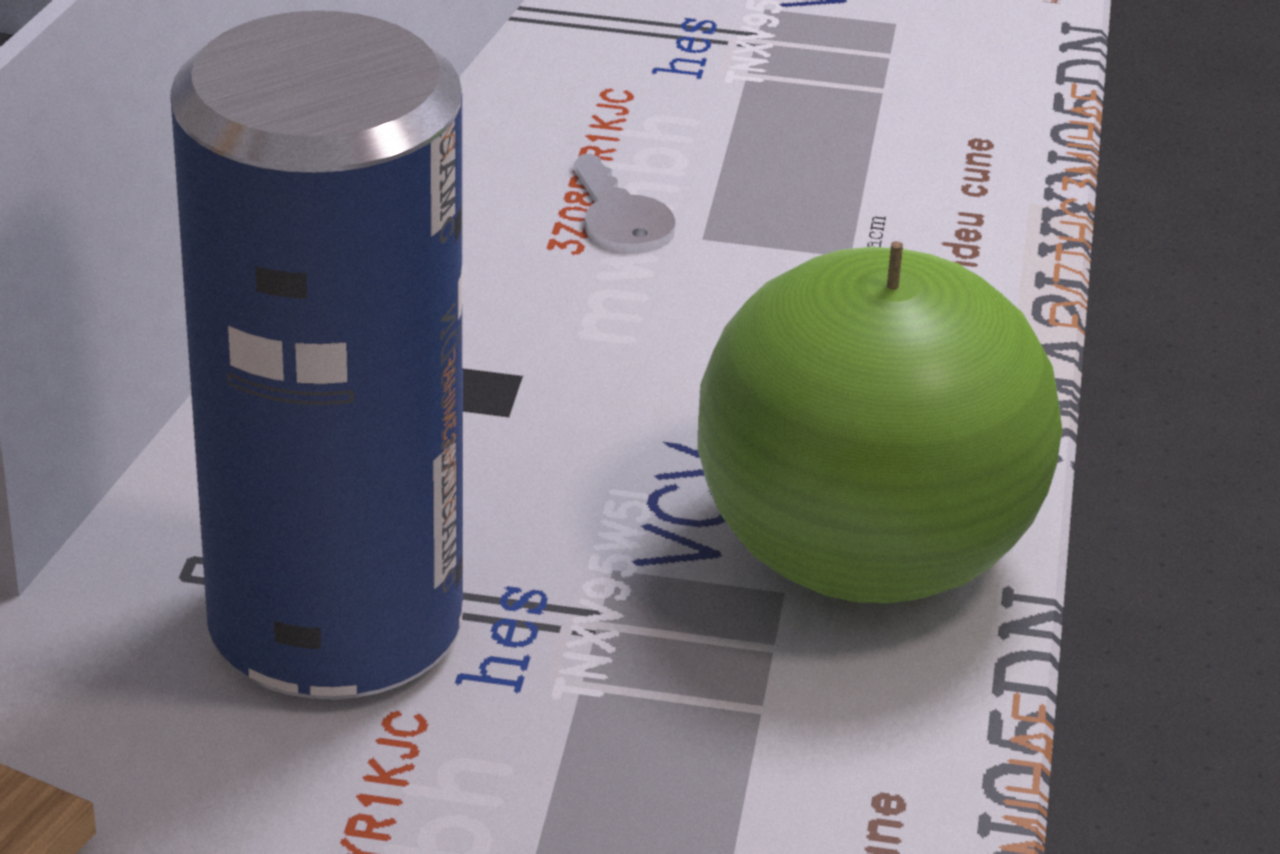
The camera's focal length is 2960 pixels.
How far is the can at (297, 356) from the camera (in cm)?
56.2
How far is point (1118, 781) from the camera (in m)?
1.471
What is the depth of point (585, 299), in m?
0.720
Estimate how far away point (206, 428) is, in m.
0.569
